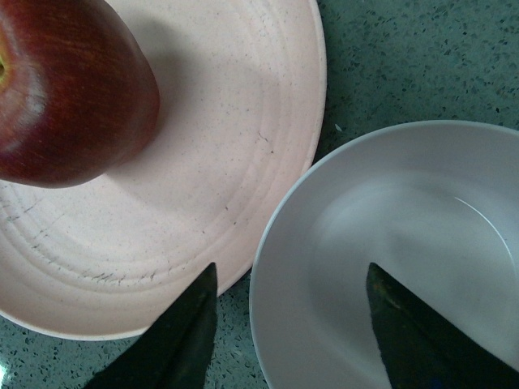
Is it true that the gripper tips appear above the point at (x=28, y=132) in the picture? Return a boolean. False
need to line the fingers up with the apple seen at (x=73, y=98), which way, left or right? left
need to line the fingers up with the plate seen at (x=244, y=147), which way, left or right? left
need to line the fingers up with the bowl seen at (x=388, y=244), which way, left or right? right
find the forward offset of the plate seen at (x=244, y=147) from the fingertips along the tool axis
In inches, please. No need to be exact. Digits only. 3
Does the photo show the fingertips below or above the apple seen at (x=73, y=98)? Below
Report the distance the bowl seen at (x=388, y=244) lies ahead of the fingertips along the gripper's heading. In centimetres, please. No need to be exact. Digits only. 4
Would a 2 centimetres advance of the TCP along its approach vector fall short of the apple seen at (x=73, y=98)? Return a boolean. True
